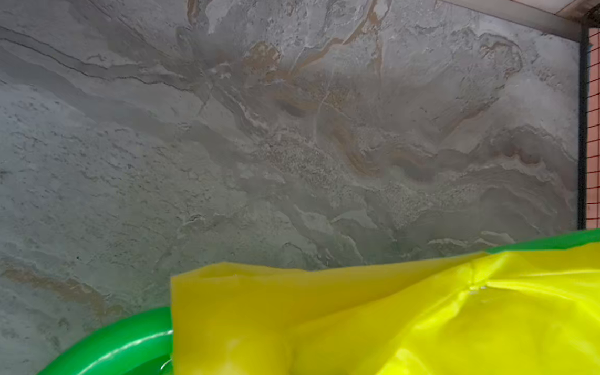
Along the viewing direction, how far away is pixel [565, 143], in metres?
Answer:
approx. 0.322 m
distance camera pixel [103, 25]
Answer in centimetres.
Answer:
approx. 23.1 cm
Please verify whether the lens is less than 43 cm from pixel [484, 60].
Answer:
yes
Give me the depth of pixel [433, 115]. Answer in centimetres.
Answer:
approx. 28.5 cm
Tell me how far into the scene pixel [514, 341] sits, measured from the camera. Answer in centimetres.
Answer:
approx. 13.2 cm
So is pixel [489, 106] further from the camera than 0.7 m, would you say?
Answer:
no
